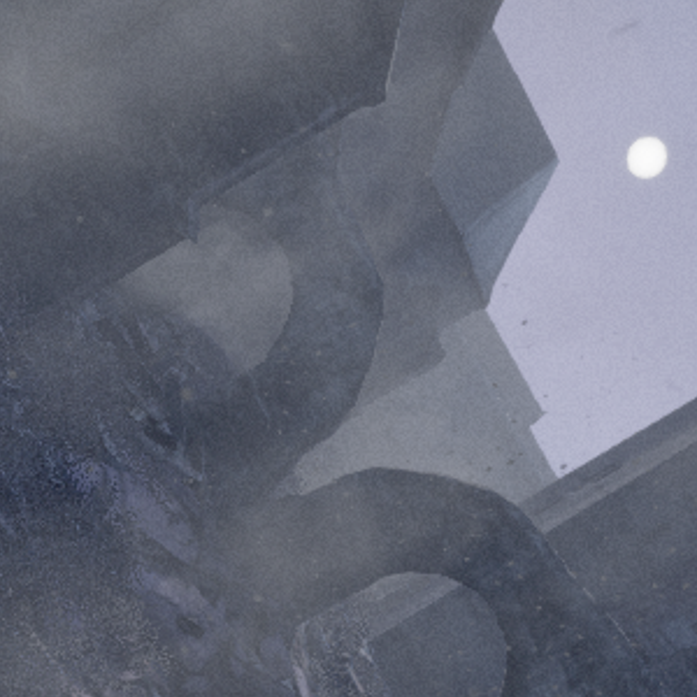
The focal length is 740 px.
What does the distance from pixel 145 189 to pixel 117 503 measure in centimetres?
349

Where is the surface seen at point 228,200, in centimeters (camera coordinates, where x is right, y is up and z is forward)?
(-170, 213, 1198)

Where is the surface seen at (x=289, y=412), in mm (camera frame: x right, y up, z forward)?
(-823, -1017, 11374)

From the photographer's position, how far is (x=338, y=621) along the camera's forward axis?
46.2ft

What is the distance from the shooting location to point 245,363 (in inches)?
782

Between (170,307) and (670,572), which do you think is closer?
(170,307)

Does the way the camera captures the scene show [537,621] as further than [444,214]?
No

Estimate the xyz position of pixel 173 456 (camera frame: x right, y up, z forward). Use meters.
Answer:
(-2.24, -1.48, 10.12)

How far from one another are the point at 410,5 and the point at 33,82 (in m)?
6.83

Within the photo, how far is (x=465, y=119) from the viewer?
23.4m

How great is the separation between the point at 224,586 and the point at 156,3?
6061mm

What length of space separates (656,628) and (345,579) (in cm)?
701

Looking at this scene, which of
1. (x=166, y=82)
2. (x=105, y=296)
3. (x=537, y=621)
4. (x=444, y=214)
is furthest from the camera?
(x=444, y=214)

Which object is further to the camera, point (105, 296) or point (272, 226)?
point (105, 296)

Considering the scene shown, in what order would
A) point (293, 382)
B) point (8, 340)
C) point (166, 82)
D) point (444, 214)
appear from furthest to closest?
1. point (444, 214)
2. point (293, 382)
3. point (166, 82)
4. point (8, 340)

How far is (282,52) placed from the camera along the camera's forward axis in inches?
352

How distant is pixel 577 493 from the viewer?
680 inches

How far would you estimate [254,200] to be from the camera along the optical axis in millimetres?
11791

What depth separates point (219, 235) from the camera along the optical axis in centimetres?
1324

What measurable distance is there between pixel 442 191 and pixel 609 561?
1153 cm

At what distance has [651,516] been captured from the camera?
52.2 feet

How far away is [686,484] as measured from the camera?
52.3 feet

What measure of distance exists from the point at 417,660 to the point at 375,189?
42.8 feet
